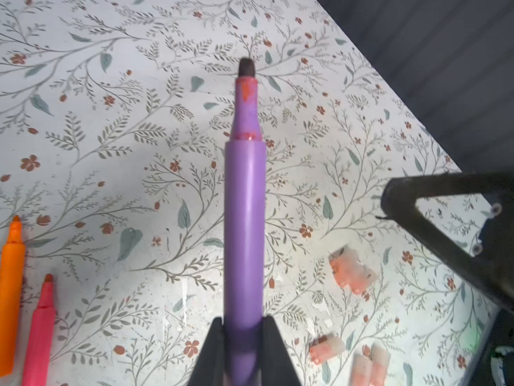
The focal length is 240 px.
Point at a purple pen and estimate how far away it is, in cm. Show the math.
Location: (244, 148)
Endpoints: (224, 231), (264, 232)
Span in pixels = sqrt((264 - 224)^2 + (232 - 231)^2) = 40 px
Real span ≈ 1.4 cm
Depth = focal length * real span / span in pixels = 240 * 1.4 / 40 = 8.4 cm
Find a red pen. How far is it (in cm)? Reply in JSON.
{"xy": [36, 369], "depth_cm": 17.9}
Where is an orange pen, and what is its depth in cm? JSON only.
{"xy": [12, 259], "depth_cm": 19.8}
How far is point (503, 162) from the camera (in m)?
0.45
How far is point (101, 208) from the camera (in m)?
0.24
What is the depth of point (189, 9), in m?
0.39
